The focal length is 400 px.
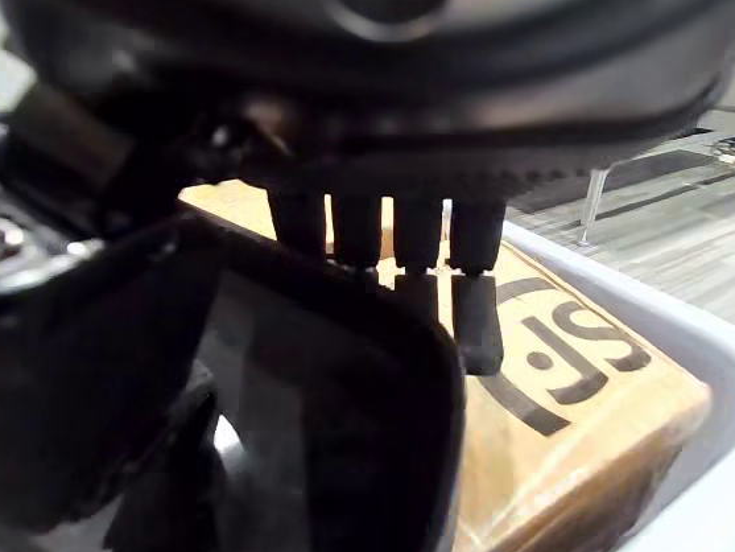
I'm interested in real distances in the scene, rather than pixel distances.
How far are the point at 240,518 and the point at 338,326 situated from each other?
2.14 inches

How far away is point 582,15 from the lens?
4.4 cm

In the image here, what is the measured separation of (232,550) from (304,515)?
0.063 feet

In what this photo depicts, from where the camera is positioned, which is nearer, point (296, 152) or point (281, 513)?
point (296, 152)

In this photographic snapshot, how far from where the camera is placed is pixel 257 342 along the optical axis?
0.378 feet

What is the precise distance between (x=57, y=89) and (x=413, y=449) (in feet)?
0.292

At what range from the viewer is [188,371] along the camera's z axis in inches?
2.12

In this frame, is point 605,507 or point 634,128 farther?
point 605,507

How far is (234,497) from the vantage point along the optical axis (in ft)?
0.289

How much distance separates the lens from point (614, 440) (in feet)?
0.376

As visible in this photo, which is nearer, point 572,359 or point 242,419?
point 242,419

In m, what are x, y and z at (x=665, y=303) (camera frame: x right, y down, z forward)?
(0.139, 0.013, 0.184)

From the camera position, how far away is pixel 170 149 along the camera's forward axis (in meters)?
0.057

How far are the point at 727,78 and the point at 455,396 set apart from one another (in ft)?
0.224

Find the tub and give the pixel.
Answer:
(715,468)

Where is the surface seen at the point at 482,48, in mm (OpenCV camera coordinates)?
(13, -26, 47)

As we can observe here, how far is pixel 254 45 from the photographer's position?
0.046 metres

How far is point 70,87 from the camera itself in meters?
0.053
